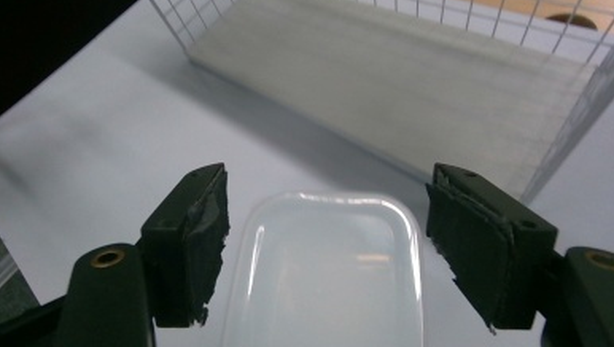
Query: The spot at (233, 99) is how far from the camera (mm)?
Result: 382 millimeters
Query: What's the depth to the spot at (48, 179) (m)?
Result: 0.392 meters
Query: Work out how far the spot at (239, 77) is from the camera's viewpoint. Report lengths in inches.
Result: 14.9 inches
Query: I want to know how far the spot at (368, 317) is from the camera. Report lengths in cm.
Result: 18.8 centimeters
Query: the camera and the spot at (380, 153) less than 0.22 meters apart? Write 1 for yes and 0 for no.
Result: 0
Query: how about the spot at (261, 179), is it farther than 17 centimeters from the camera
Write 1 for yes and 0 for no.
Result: 1
